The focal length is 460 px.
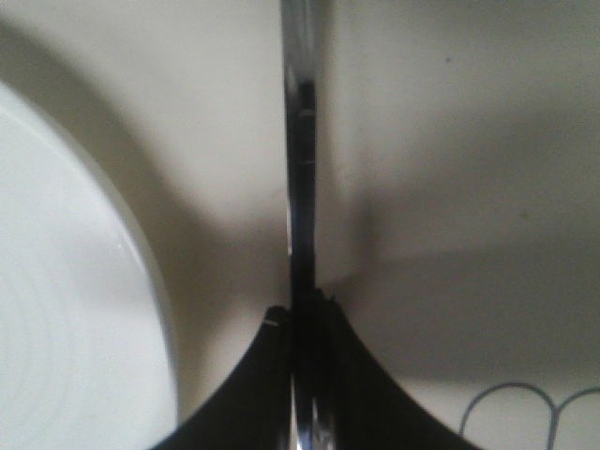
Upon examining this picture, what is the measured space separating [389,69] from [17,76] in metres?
0.099

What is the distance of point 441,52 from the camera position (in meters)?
0.111

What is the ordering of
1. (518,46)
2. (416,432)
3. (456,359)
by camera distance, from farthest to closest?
1. (456,359)
2. (518,46)
3. (416,432)

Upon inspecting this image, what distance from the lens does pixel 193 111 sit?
0.401 feet

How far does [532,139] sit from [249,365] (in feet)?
0.277

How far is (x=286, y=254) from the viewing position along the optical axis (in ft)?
0.419

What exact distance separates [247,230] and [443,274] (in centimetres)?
5.4

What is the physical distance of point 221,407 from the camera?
7.2 cm

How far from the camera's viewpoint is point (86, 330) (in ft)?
0.450

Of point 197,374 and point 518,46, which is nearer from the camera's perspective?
point 518,46

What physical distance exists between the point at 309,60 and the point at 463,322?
8.0 cm

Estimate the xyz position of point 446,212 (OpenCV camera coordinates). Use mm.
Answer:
(39, 0, 119)

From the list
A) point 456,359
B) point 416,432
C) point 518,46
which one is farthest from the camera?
point 456,359

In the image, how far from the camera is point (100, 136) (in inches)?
4.99

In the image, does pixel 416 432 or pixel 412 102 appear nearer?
pixel 416 432

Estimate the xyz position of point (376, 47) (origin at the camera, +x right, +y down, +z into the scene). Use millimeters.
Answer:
(19, -41, 113)

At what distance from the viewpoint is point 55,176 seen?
0.126 meters

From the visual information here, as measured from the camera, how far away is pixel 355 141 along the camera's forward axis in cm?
11.9

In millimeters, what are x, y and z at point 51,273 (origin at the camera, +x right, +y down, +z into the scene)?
(-71, 17, 135)

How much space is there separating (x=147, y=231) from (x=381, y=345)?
0.074m

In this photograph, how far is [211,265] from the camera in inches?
5.17

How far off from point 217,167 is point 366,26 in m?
0.052
